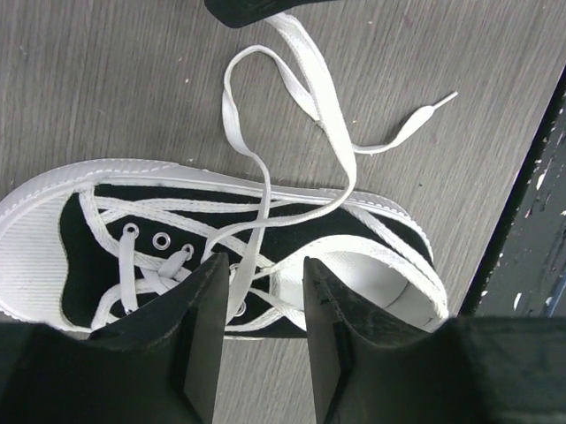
Question: Any idea how far the spot at pixel (393, 319) is from the spot at pixel (95, 311) in cm? Return JSON.
Answer: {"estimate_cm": 17}

Question: What's the distance to the spot at pixel (393, 319) from the camera position in cm? Return JSON.
Answer: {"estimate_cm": 8}

Question: In terms of distance from the camera, does the spot at pixel (217, 298) exceed the spot at pixel (169, 336)? Return JSON.
Answer: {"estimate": true}

Question: Range to the spot at pixel (516, 152) in cm? Return JSON.
Answer: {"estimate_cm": 26}

Question: From the camera's point of view, is the spot at pixel (500, 132) or the spot at pixel (95, 311) farther away? Return JSON.
Answer: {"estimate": "spot at pixel (500, 132)"}

Question: Guess how far the spot at pixel (193, 25) is from the lens. Use cm. Return JSON.
Answer: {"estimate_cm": 21}

